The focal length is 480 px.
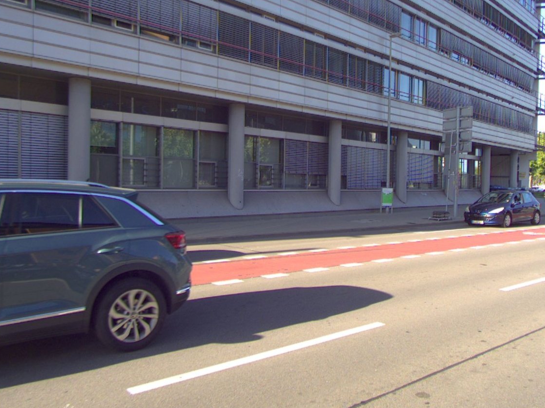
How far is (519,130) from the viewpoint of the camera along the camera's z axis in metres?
37.3

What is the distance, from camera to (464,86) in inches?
1185

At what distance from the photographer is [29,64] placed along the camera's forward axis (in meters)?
12.9

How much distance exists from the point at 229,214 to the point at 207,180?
1618mm

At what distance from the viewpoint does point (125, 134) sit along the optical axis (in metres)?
16.4

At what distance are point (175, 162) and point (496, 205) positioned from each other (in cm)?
1288

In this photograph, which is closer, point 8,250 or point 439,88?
point 8,250

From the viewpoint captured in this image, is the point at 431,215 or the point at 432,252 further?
the point at 431,215

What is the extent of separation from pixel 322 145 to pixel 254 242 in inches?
413

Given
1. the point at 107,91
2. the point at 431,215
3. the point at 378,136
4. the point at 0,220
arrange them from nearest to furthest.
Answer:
the point at 0,220
the point at 107,91
the point at 431,215
the point at 378,136

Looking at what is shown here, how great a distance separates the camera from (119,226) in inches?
180

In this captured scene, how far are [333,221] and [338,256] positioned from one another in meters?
8.22

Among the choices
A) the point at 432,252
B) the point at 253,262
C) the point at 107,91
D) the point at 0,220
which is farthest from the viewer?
the point at 107,91

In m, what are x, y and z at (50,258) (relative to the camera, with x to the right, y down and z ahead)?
(-1.85, 0.44, 4.13)

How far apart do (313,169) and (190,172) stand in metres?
6.55

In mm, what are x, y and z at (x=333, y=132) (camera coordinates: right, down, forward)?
(2887, -3246, 22382)

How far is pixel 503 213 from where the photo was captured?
1921cm

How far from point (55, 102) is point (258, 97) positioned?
7.16 m

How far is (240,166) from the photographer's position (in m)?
18.4

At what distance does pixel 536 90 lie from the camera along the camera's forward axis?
44.1 m

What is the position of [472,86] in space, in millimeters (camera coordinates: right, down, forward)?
(13453, -7602, 31529)

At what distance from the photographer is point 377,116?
77.1 feet

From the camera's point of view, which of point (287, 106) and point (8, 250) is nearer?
point (8, 250)
